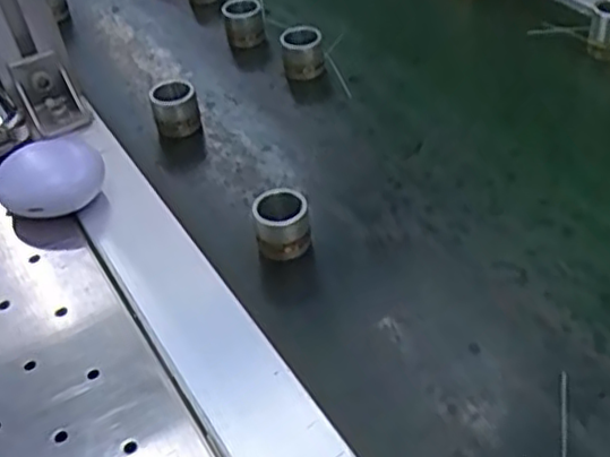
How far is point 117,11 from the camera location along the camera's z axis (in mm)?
525

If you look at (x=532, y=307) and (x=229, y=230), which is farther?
(x=229, y=230)

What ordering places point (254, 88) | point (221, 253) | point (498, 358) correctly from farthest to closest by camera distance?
point (254, 88) > point (221, 253) > point (498, 358)

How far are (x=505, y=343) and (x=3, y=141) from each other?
0.28 meters

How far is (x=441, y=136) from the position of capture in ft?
1.31

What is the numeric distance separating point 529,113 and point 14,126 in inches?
11.06

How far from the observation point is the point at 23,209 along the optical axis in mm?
373

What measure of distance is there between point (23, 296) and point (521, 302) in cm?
22.2

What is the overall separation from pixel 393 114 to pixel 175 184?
12.6cm

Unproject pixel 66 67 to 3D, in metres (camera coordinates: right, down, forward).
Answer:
(-0.139, -0.094, 0.443)

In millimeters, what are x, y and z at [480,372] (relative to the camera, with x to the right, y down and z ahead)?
(70, 58, 297)

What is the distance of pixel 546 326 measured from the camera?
1.018ft

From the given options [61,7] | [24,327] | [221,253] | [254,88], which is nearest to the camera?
[24,327]

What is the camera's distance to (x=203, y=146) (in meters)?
0.42

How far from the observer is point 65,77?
17.26 inches

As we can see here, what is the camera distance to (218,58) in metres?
0.49

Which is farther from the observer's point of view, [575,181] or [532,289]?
[575,181]

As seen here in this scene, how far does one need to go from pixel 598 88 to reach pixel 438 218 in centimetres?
15.9

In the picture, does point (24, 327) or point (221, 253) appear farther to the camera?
point (221, 253)

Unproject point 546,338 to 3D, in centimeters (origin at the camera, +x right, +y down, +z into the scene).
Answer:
(9.9, 4.5, 30.5)

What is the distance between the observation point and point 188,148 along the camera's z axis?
42.3 centimetres

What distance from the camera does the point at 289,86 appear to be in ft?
1.51

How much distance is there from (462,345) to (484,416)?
3.4 centimetres
